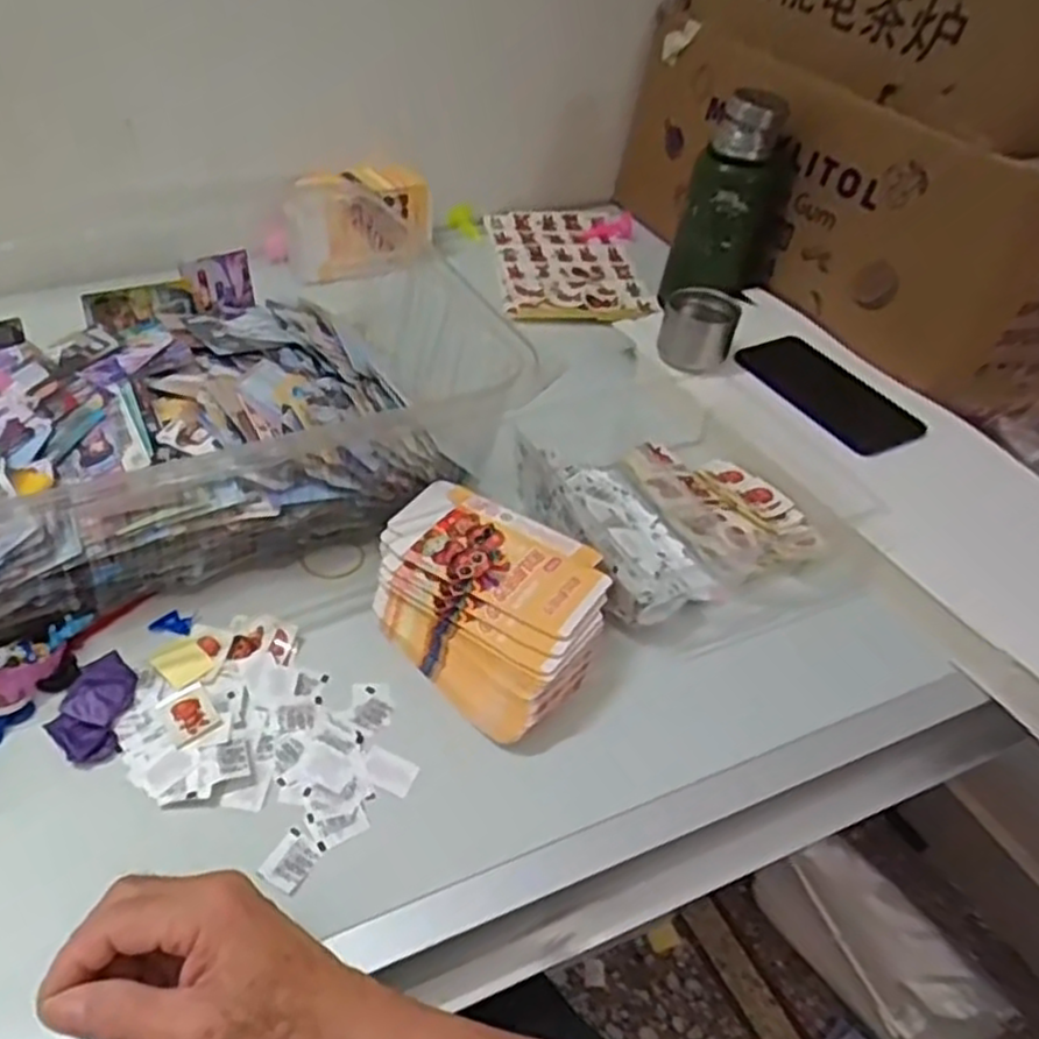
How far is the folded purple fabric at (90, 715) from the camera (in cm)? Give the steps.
Edge pixels: (126, 664), (68, 760)
Physical span ≈ 6.7 cm
Apparent span = √((126 - 68)² + (760 - 664)²) = 112 px
Focal length ≈ 870 px
Distance from the camera = focal length × physical span / apparent span = 870 × 6.7 / 112 = 52.0 cm
